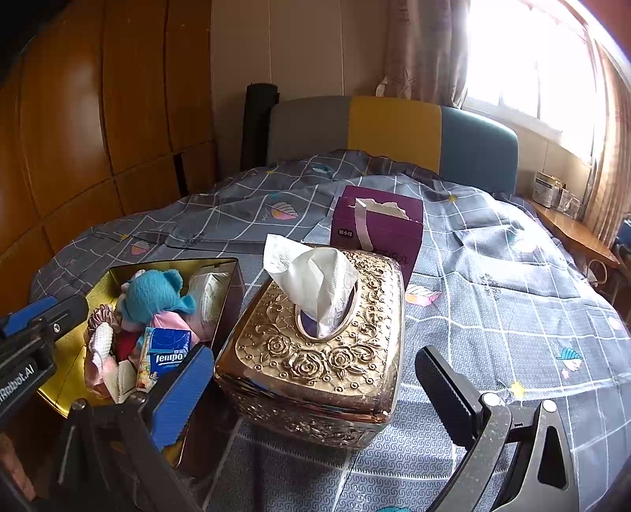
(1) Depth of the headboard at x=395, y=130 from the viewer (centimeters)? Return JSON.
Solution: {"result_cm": 80.2}
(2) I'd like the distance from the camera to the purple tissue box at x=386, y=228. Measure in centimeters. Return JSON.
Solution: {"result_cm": 24.5}
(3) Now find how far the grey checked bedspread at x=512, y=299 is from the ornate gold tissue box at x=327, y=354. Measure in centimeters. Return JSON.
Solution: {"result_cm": 39.0}
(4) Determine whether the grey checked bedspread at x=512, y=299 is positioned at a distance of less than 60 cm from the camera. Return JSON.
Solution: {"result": true}
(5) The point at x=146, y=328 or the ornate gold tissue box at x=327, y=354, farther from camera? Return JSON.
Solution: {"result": "point at x=146, y=328"}
